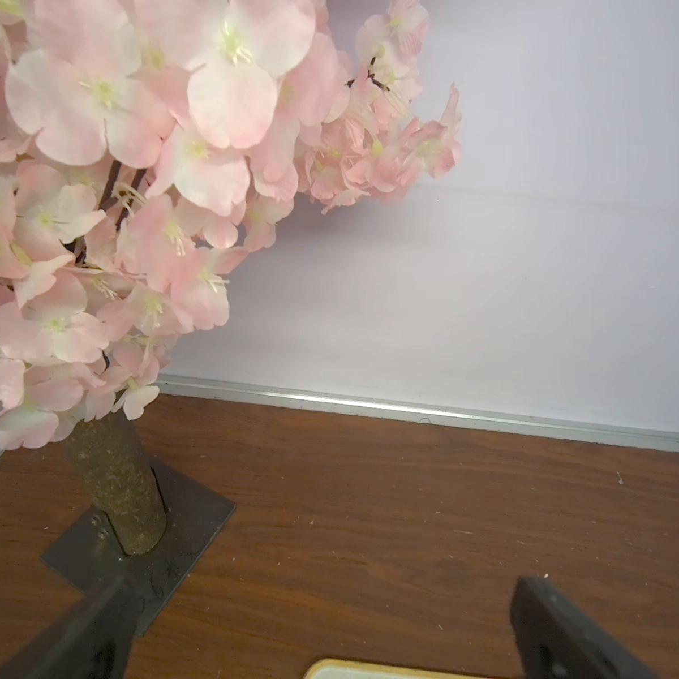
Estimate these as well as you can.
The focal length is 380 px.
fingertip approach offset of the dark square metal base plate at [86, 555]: 194 millimeters.
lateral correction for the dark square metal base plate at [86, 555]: Left.
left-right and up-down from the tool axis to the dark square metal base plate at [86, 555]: Left 235 millimeters and down 248 millimeters.
